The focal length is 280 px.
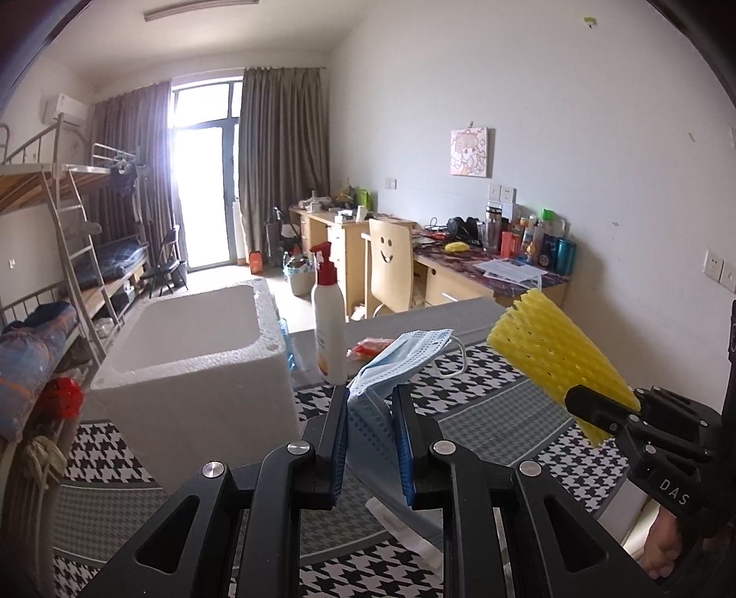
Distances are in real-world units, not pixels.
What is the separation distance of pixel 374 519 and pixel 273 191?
10.760 feet

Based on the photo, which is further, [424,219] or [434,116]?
[424,219]

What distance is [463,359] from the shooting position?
0.39 metres

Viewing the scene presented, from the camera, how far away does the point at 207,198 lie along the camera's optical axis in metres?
2.65

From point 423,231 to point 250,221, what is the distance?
2.28m

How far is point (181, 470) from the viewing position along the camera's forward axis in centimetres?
17.2

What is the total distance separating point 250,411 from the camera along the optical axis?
6.93 inches

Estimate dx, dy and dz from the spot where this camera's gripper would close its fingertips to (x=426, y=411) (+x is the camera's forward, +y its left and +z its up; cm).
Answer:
(18.4, -6.7, -7.2)

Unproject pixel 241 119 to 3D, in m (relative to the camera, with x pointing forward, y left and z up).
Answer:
(2.296, 1.401, 2.215)

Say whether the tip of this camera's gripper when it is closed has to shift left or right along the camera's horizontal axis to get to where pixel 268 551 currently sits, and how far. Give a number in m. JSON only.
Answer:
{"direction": "left", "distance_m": 0.019}

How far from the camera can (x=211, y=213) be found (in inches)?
108.43

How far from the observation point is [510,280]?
74.8 centimetres

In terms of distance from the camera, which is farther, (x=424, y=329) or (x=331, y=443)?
(x=424, y=329)

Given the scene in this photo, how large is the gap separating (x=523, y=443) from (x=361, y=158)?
2526mm

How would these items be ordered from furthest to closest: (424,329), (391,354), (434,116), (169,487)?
(434,116), (424,329), (169,487), (391,354)

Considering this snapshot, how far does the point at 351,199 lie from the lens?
7.948 feet

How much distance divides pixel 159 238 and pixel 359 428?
3.32 m

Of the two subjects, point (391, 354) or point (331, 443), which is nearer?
point (331, 443)

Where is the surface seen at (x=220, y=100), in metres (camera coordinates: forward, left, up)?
(2.158, 1.702, 2.529)

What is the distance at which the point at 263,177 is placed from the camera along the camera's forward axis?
2.70 metres

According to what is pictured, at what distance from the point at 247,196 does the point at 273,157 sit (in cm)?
53.1

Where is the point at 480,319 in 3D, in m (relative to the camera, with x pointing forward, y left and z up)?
(0.528, -0.219, 0.002)

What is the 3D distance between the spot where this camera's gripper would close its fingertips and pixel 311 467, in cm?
6.4

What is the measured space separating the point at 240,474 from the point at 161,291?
3.02m

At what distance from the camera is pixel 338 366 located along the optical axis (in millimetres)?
343

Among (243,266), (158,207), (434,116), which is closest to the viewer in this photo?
(434,116)

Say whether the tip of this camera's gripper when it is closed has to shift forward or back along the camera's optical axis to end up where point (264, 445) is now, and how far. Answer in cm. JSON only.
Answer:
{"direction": "forward", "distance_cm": 6.5}
